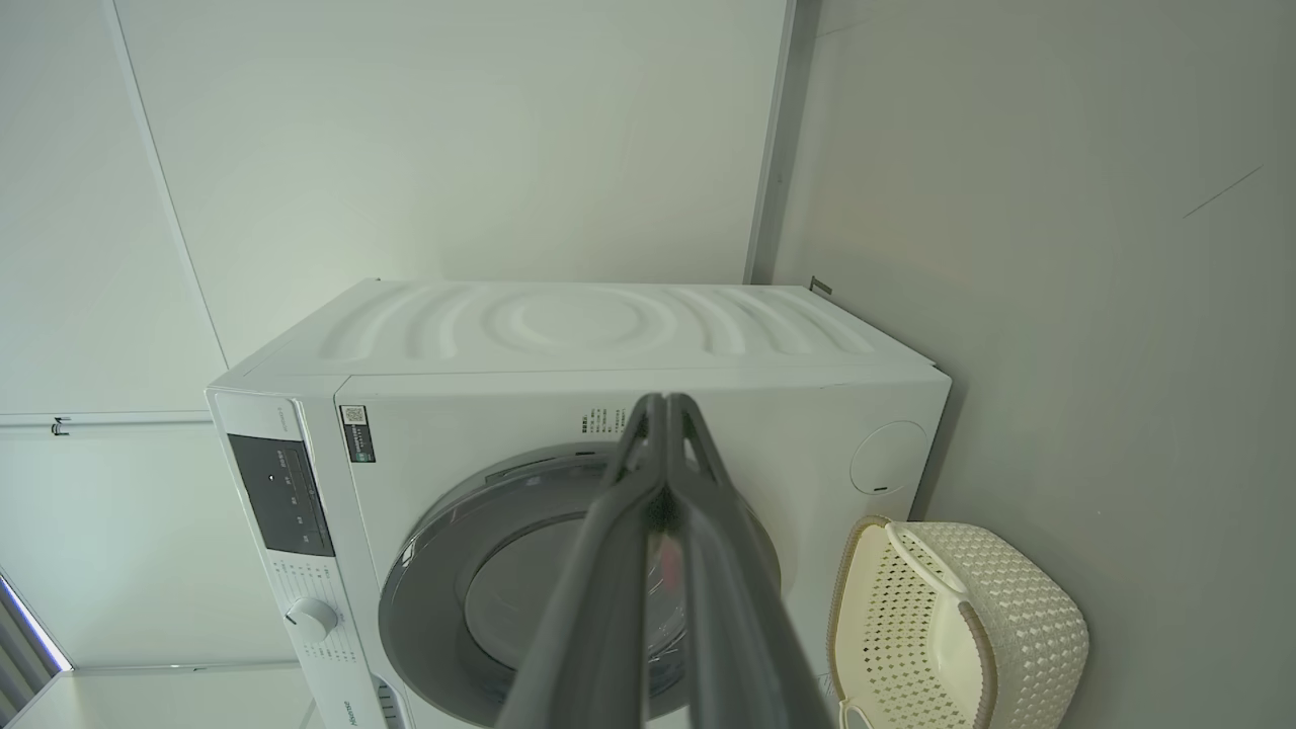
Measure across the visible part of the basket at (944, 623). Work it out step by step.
Actual size: about 27.6 cm
Edge pixels: (829, 623), (1084, 623)
Size in the image = 1084 - 829 = 255 px
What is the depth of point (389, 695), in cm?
61.3
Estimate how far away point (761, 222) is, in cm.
98.4
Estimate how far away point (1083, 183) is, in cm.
42.9
